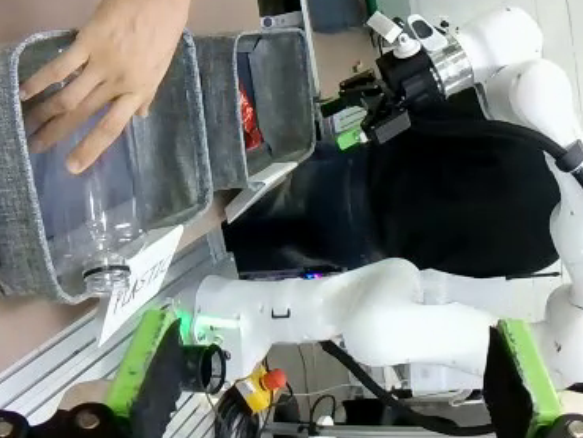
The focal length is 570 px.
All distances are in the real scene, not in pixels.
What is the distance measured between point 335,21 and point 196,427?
150.5 centimetres

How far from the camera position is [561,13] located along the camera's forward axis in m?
3.00

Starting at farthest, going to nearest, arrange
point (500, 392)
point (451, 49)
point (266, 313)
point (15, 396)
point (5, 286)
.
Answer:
point (266, 313), point (451, 49), point (15, 396), point (5, 286), point (500, 392)

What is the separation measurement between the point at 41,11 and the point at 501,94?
23.99 inches

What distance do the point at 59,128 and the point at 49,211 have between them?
4.65 inches

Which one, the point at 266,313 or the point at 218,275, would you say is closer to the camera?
the point at 266,313

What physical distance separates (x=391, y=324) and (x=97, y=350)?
438 millimetres

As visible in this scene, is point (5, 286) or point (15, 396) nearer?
point (5, 286)

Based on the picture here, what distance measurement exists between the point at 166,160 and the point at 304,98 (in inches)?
15.56

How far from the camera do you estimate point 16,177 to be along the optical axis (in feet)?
1.32

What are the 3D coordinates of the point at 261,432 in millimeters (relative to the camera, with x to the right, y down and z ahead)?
(-68, 483, 1240)

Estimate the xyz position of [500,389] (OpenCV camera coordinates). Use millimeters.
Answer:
(48, 40, 124)

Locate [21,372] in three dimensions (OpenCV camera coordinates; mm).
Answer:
(-338, 195, 650)

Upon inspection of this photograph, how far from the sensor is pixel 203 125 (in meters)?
0.66

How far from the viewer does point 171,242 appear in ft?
1.99

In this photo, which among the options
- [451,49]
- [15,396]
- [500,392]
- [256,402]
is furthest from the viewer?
[256,402]

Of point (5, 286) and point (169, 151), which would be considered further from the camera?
point (169, 151)

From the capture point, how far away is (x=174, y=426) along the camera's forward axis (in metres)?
0.95

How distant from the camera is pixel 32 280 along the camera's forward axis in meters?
0.44

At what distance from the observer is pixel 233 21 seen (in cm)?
94.4

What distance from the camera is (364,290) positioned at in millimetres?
926

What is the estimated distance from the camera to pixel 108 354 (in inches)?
31.81

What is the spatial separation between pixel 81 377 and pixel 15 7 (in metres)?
0.50
